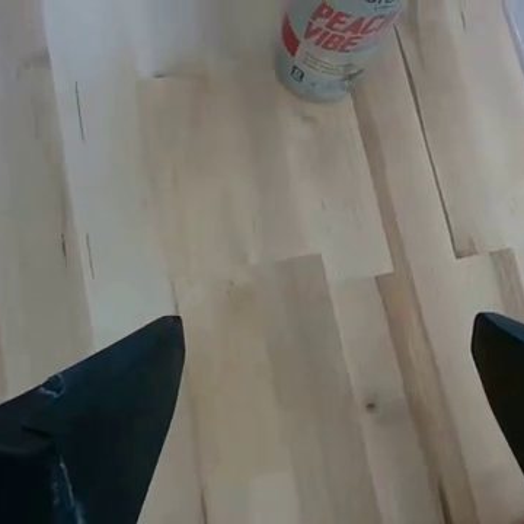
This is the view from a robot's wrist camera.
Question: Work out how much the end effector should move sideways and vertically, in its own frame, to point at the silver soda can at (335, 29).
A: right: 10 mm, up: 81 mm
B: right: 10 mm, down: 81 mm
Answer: A

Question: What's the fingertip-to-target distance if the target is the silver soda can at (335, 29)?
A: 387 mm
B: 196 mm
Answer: B

